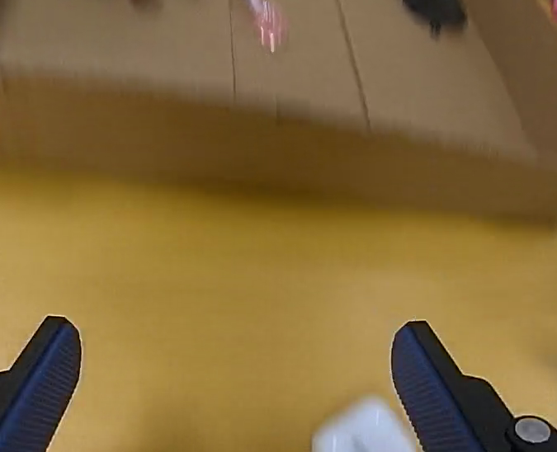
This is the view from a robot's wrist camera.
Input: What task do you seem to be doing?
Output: I seem to be moving small items between the yellow surface and the cardboard box, though the direction isn't clear.
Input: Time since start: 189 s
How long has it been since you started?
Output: It has been 189 seconds since I started.
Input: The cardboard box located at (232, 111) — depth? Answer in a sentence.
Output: The cardboard box located at (232, 111) sits 19.4 cm from the camera.
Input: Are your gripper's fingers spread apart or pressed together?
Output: My gripper's fingers are spread apart.
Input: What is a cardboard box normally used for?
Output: Storing or shipping things
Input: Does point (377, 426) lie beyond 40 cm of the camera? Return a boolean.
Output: False
